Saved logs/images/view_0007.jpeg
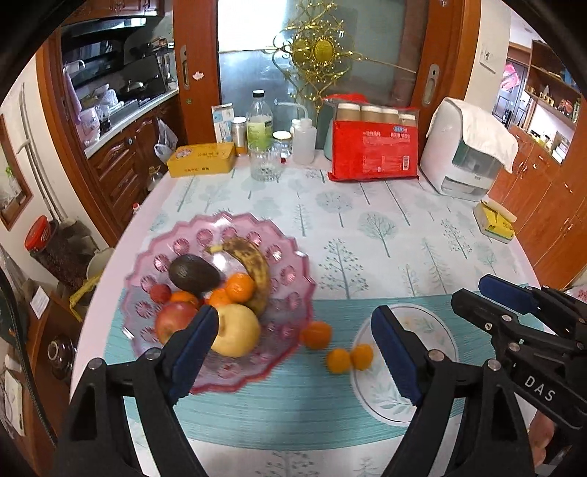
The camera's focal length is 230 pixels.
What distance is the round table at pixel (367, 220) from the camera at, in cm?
47.0 centimetres
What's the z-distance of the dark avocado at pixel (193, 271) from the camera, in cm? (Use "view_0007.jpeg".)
30.4 centimetres
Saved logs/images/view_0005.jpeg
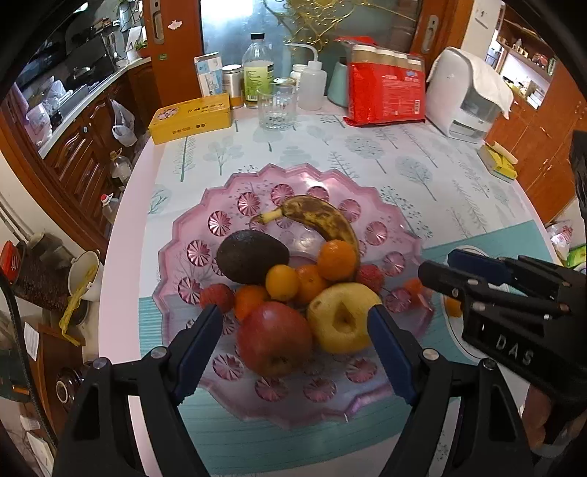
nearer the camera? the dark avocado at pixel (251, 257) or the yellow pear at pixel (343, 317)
the yellow pear
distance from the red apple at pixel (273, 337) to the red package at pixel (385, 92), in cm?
53.4 centimetres
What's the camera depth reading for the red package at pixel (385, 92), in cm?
39.2 centimetres
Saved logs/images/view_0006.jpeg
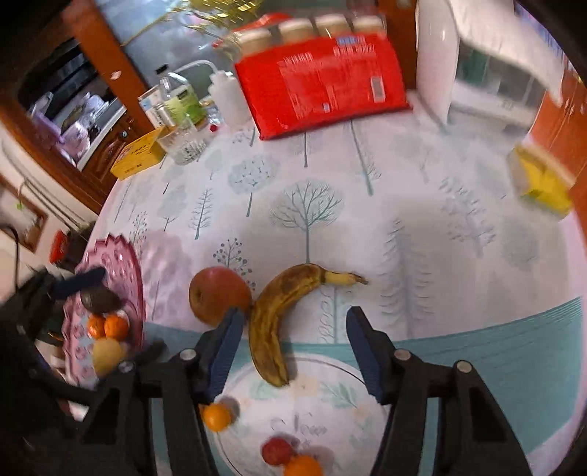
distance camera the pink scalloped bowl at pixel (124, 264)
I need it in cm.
28.0 centimetres
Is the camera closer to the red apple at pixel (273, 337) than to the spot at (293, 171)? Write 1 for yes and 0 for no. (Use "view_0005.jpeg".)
1
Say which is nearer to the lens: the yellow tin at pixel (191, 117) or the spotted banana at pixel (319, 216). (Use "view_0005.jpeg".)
the spotted banana
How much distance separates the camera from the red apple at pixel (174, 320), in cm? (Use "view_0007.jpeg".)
23.4 centimetres
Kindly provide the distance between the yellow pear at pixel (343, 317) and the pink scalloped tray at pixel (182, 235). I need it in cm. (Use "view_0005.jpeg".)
18.0 centimetres
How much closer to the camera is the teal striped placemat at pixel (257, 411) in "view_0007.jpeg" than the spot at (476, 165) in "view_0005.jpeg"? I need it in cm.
22.2 centimetres
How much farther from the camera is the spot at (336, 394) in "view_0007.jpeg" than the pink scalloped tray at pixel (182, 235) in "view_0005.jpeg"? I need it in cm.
3.5 centimetres
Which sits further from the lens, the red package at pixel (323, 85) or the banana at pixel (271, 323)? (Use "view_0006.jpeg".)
the red package
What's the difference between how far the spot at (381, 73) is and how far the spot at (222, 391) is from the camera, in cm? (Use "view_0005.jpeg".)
21.0 centimetres
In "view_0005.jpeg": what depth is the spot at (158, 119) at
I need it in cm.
36.8 centimetres
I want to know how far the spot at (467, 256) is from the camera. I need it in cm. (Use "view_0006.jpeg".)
21.6 centimetres
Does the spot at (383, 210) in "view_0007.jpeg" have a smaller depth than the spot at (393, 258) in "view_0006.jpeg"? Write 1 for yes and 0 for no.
0
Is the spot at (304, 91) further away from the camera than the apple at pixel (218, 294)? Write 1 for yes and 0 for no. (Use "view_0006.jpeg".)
1
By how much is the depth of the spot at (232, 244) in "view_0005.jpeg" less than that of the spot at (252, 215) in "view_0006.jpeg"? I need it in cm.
8.7 centimetres
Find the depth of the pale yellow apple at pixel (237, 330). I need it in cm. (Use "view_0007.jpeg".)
24.0 centimetres
